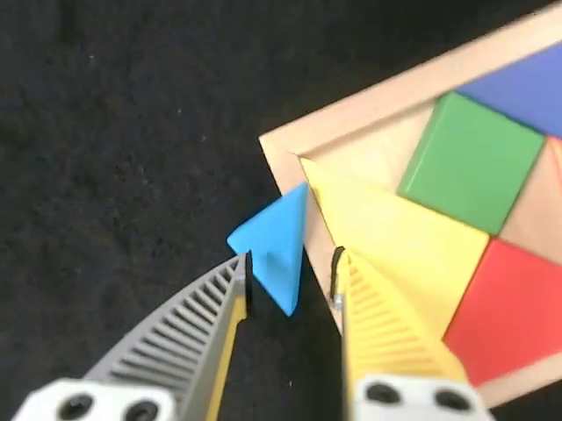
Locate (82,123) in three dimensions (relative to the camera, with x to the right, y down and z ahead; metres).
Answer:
(-0.061, -0.027, 0.131)

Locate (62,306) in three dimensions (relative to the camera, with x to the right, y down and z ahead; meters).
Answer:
(-0.072, 0.035, 0.139)

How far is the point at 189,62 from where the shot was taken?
129 millimetres

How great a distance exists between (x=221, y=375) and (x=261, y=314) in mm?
46

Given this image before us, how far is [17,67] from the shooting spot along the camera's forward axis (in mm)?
128

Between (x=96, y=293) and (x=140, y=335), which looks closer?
(x=140, y=335)

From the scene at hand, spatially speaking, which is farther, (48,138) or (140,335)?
(48,138)

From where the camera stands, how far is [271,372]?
0.14 meters

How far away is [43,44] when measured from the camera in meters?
0.13

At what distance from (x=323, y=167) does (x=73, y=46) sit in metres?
0.09

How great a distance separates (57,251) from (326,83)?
0.11 m

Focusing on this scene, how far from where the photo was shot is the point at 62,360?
0.464 ft

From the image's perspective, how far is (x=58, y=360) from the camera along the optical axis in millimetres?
141

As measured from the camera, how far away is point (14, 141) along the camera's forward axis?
0.13m

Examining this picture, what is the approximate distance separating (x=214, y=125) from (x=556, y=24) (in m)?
0.12

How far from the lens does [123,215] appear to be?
0.14m

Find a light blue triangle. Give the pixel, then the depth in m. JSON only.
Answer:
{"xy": [272, 241], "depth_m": 0.131}
